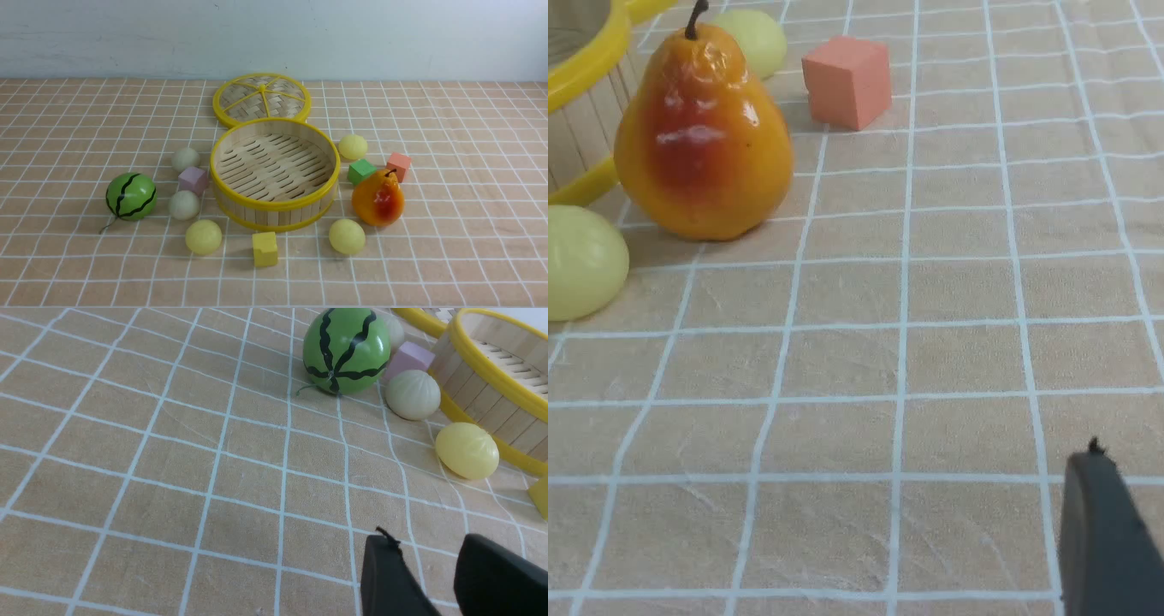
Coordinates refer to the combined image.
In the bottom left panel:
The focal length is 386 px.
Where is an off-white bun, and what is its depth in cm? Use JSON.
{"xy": [413, 394], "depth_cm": 36.2}
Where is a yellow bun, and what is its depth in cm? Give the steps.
Location: (467, 450)
Edges: (444, 427), (491, 474)
Size in pixels = √((491 − 444)² + (474 − 427)²) = 66 px
True size ≈ 5.4 cm
Distance = focal length × true size / size in pixels = 386 × 5.4 / 66 = 31.6 cm
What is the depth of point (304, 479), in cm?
27.3
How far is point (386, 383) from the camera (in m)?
0.408
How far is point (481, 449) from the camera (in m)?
0.320
